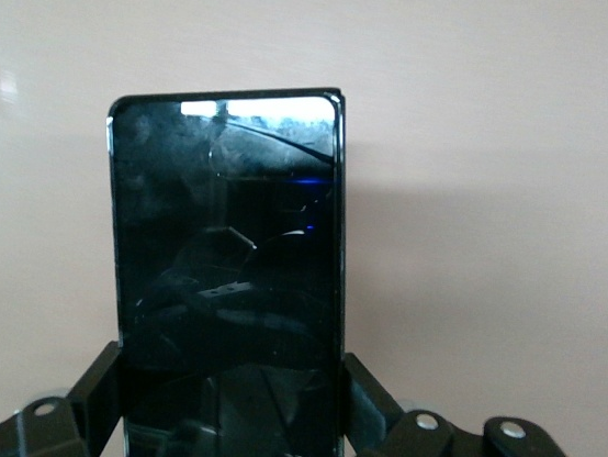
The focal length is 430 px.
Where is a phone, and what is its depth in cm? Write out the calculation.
Pixel: (227, 179)
Opposite edges: (116, 272), (342, 272)
Span in pixels = 342 - 116 = 226 px
Real span ≈ 6.8 cm
Distance = focal length · real span / span in pixels = 430 · 6.8 / 226 = 12.9 cm
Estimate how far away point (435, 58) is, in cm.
21.0
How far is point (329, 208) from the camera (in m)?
0.119
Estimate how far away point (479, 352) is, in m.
0.226
